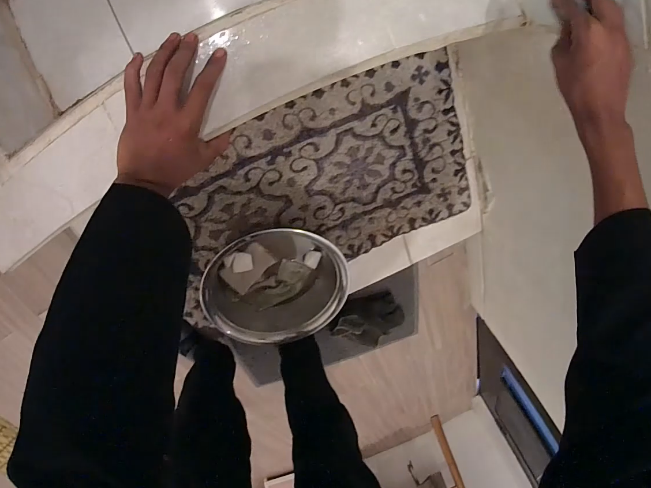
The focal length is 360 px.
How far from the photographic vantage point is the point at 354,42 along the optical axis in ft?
1.053

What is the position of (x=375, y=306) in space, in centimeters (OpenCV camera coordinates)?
(13.3, 16.6, 92.9)

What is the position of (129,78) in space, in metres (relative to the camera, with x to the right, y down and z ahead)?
(-0.191, -0.161, 0.281)

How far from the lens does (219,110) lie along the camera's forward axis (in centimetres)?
32.5

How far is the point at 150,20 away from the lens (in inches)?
16.01

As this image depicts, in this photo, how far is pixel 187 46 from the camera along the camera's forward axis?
27.6cm

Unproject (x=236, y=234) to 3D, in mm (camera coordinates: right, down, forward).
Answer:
(-164, -17, 648)

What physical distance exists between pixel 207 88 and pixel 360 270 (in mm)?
557

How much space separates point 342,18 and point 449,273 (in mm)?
874

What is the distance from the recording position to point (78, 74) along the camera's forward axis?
1.344ft

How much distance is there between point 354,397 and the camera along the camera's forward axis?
127.5cm

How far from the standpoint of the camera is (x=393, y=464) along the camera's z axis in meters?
1.576

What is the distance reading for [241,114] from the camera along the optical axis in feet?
1.099

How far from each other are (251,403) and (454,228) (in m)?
0.928

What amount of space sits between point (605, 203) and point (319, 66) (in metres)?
0.298

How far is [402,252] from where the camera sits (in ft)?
2.574
